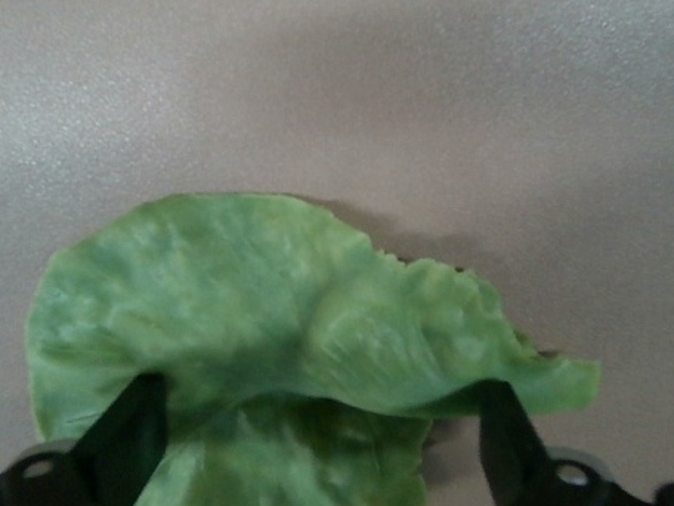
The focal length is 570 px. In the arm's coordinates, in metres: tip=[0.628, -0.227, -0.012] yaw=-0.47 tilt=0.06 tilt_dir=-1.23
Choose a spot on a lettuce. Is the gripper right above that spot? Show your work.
Lettuce: at (281, 321)
Going straight down, the gripper lands at: (323, 411)
Error right in the picture ≈ -0.009 m
Error up in the picture ≈ 0.036 m
Picture right, in the arm's axes = (cos(yaw), sin(yaw)) = (cos(-0.47), sin(-0.47)) = (0.892, -0.453)
Picture up, in the arm's axes = (-sin(yaw), cos(yaw)) = (0.453, 0.892)
Move = error right × picture right + error up × picture up = -0.009 × (0.892, -0.453) + 0.036 × (0.453, 0.892) = (0.008, 0.036) m
Goal = tip + move = (0.628, -0.227) + (0.008, 0.036) = (0.636, -0.191) m
Distance to move = √(0.008² + 0.036²) = 0.037 m
Lined up (within 0.02 m)? 0.037 ≥ 0.02, so no
